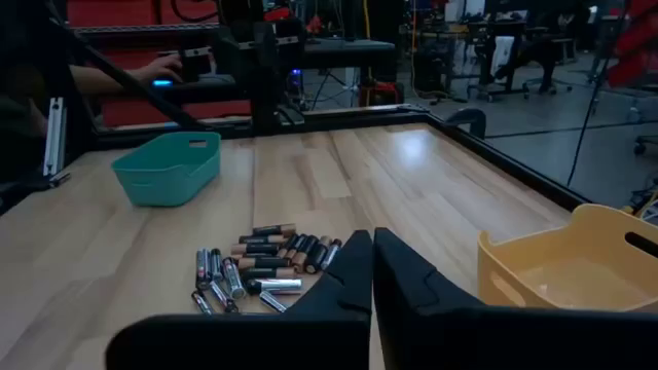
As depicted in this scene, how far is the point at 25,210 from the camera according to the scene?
45.4 cm

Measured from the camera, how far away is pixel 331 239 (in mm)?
367

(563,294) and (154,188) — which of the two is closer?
(563,294)

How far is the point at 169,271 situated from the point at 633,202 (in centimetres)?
250.5

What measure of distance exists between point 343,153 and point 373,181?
0.12m

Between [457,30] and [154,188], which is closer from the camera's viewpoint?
[154,188]

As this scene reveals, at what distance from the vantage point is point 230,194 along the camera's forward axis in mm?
483

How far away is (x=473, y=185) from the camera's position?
485mm

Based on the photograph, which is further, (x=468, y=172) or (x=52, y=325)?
(x=468, y=172)

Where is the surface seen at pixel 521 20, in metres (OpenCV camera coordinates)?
(2.351, -2.066, 4.115)

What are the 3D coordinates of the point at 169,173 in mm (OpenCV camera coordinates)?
(-209, -17, 428)

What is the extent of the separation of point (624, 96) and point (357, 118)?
456.2 cm

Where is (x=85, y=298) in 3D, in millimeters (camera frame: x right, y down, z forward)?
(-226, 103, 303)

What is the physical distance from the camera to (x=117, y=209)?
45.1 cm

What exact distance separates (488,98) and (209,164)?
15.710ft

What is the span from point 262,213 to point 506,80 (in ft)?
15.96

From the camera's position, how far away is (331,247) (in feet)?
1.16

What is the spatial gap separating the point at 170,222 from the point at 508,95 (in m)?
5.17

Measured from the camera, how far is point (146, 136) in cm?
69.0

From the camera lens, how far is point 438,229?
15.27 inches

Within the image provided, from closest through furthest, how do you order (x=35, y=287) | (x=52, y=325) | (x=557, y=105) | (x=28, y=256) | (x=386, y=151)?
1. (x=52, y=325)
2. (x=35, y=287)
3. (x=28, y=256)
4. (x=386, y=151)
5. (x=557, y=105)

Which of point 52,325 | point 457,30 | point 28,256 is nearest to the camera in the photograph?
point 52,325

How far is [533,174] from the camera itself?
476 millimetres
